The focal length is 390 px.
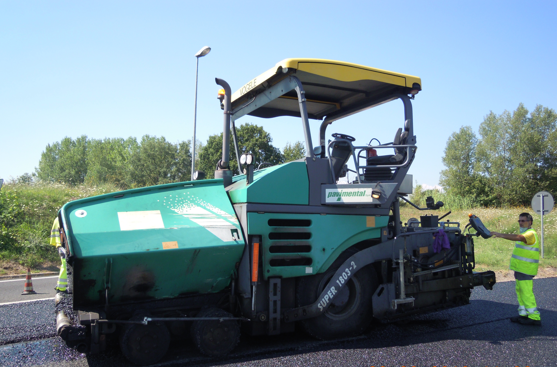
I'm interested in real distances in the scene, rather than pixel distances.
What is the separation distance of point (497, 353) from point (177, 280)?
10.4 feet

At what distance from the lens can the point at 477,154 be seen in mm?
40531

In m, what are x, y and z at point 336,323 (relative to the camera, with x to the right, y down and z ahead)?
(0.62, 1.51, 4.20)

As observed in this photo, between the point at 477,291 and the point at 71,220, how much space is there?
23.2 ft

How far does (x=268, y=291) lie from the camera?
3.85m

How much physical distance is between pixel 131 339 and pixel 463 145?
146 ft

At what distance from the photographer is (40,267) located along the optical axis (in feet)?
34.8

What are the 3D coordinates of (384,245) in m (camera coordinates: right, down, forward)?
(1.21, 0.70, 4.47)

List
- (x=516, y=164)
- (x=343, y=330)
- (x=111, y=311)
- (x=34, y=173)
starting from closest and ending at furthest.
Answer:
1. (x=111, y=311)
2. (x=343, y=330)
3. (x=516, y=164)
4. (x=34, y=173)

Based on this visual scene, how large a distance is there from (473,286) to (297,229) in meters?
2.76

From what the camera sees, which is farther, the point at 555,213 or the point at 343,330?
the point at 555,213

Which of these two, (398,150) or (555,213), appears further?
(555,213)

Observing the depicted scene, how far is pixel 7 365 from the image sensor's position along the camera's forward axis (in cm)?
341

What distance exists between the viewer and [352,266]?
416 cm

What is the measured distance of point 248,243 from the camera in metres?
3.69

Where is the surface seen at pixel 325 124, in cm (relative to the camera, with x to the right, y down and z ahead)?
(71, -89, 595)

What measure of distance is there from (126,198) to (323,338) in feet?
8.01

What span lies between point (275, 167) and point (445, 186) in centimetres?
4227

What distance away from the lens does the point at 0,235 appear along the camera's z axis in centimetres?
1090

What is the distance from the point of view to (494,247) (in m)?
13.8

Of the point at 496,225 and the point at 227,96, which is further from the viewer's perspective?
the point at 496,225

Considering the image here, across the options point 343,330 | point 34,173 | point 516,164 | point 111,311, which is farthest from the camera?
point 34,173

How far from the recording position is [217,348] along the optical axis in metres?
3.51
